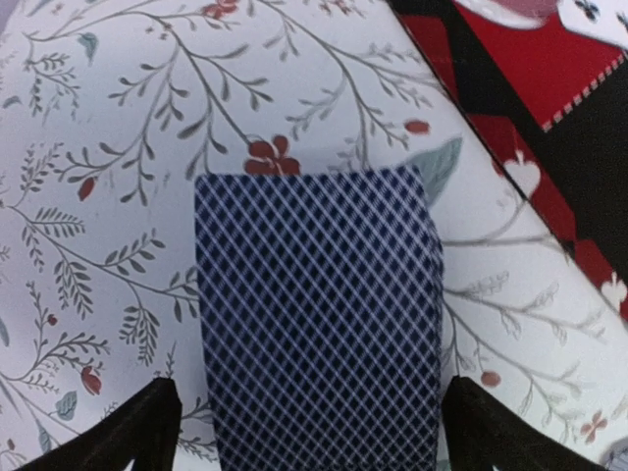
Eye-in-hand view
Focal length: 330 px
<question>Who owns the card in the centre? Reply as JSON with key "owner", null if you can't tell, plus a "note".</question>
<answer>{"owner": null, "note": "can't tell from the photo"}</answer>
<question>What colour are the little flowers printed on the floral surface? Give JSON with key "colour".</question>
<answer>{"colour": "red"}</answer>
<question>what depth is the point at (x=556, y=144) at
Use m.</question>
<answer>0.095 m</answer>
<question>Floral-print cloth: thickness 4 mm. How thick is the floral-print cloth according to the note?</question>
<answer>The note says it's 4 mm thick.</answer>
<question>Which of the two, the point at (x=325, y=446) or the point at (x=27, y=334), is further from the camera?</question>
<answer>The point at (x=27, y=334)</answer>
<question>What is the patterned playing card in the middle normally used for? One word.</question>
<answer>Games</answer>
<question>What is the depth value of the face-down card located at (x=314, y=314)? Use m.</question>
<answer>0.082 m</answer>
